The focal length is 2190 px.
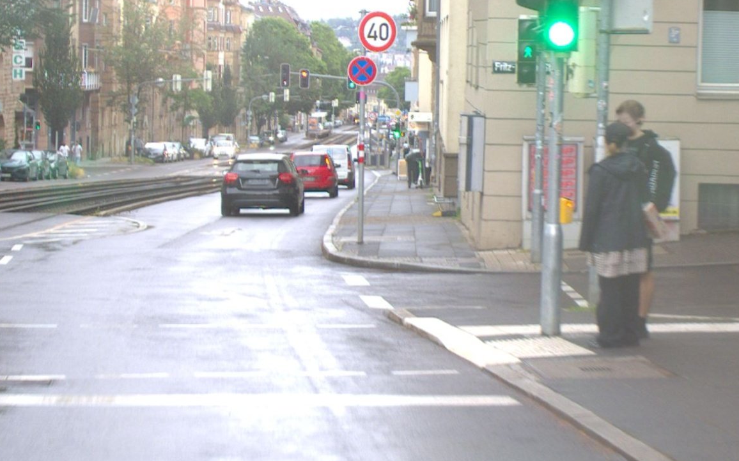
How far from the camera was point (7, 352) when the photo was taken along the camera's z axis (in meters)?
15.9

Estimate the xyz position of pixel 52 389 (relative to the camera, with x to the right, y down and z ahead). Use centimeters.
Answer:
(-200, 100, 1384)

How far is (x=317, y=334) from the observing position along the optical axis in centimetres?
1809

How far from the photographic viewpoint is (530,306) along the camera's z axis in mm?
20664

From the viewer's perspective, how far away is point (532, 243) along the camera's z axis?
95.8 ft

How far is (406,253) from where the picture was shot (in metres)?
28.2

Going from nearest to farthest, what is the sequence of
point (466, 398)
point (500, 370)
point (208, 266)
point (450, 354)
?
1. point (466, 398)
2. point (500, 370)
3. point (450, 354)
4. point (208, 266)

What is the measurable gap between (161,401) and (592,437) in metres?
2.73

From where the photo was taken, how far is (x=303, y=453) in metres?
11.0

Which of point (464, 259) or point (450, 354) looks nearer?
point (450, 354)

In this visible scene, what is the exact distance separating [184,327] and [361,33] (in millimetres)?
13273

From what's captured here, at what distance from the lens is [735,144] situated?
2911cm

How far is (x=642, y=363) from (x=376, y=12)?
1604 centimetres

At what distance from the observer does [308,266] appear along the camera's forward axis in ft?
88.1

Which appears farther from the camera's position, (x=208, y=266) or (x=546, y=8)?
(x=546, y=8)

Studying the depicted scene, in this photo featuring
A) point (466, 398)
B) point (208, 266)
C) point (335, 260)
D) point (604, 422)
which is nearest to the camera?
point (604, 422)

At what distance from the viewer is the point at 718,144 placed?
2914cm

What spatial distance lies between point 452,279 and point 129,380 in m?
10.8

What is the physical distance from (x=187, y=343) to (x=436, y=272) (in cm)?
927

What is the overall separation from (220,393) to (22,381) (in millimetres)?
1487

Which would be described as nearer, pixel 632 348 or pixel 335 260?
pixel 632 348

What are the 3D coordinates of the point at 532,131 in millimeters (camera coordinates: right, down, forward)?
(2169, -1312, 29172)

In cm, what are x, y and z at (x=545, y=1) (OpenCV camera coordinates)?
(233, -302, 2902)
